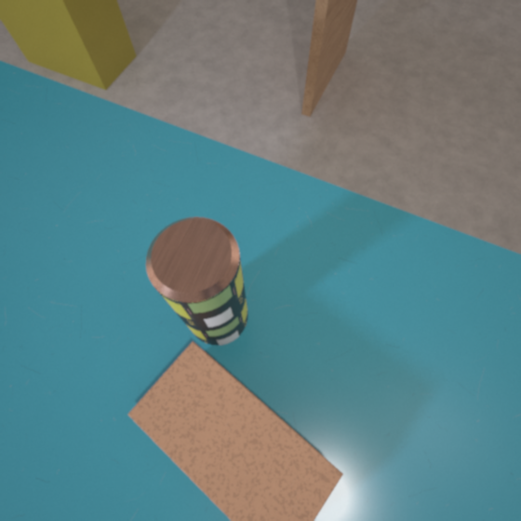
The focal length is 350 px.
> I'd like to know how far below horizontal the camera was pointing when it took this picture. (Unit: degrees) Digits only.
66
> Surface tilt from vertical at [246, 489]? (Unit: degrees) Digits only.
90
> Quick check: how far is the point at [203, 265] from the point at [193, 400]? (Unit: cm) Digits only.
10.9
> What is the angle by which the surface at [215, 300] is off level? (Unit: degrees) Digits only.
89
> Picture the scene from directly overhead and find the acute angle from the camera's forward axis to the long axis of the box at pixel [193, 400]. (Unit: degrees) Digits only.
50
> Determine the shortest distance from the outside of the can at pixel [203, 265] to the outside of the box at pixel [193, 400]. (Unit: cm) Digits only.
0.7
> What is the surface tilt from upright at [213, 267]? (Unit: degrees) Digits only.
90
